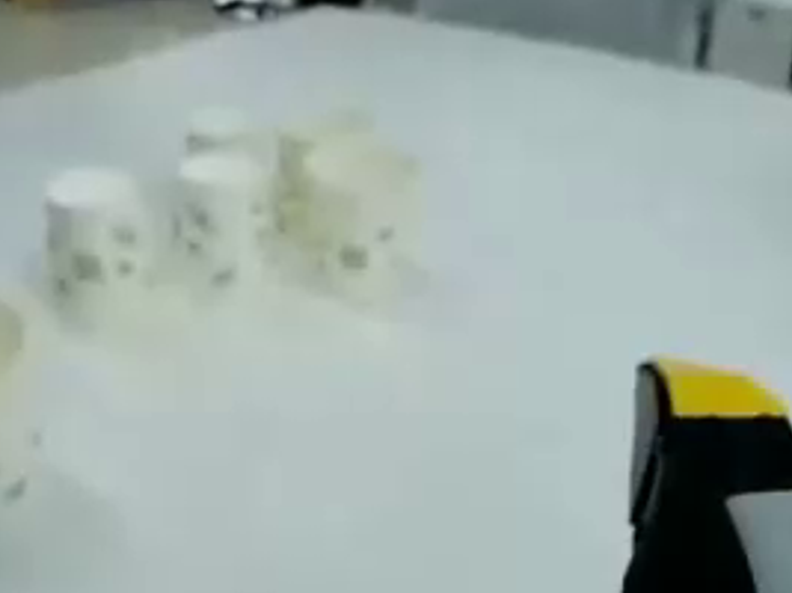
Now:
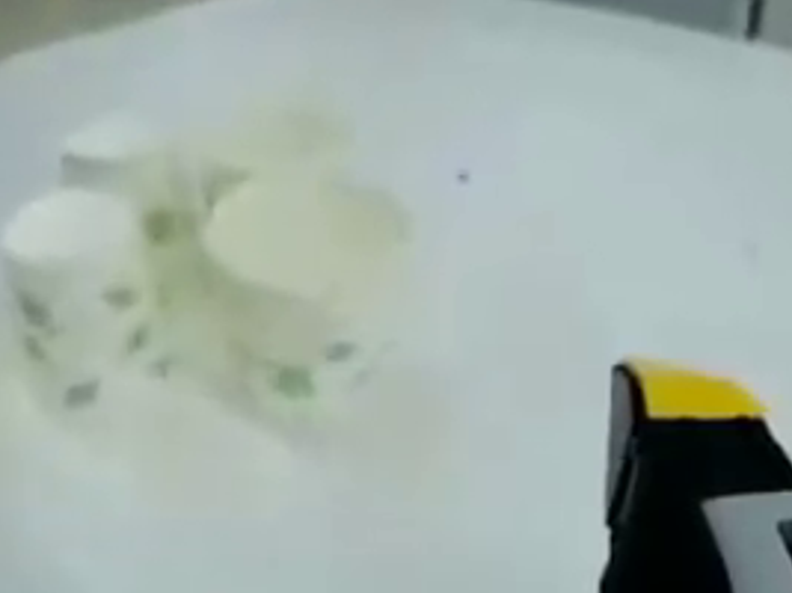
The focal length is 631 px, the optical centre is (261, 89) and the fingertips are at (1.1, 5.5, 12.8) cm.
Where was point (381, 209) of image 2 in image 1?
[380, 207]
